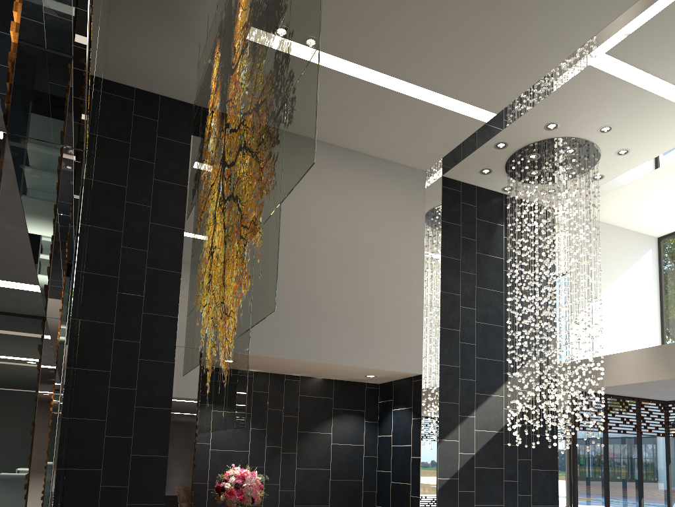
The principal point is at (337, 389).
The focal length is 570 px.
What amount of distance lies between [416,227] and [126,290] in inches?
169

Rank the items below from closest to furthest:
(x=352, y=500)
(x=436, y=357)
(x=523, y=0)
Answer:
(x=523, y=0), (x=436, y=357), (x=352, y=500)

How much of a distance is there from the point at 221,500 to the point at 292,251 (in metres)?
3.44

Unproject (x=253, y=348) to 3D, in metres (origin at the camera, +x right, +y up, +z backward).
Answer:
(-1.07, 0.54, -7.26)

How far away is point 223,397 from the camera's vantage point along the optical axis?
372cm

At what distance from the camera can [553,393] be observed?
7406 mm

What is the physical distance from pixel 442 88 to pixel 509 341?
3472mm

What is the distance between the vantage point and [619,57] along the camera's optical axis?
6.16 meters

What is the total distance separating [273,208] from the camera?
3020 mm

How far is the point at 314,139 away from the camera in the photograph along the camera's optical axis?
2.53 m

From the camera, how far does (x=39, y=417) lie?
2.32 meters

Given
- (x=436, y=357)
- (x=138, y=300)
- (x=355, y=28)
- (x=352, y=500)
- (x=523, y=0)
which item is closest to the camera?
(x=523, y=0)

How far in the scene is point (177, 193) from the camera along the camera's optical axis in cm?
705

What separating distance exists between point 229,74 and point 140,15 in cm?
223

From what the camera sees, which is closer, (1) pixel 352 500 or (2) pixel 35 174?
(2) pixel 35 174

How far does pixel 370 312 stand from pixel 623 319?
5155 mm

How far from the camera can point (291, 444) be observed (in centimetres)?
870

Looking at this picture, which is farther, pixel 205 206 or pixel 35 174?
pixel 205 206

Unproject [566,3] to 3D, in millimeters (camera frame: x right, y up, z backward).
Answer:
(2207, 3719, -5475)

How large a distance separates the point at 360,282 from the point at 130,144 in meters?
3.37

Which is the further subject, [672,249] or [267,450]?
[672,249]

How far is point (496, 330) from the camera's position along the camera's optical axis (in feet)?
29.4

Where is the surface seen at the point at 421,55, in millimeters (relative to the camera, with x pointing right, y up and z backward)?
(923, 3669, -6244)
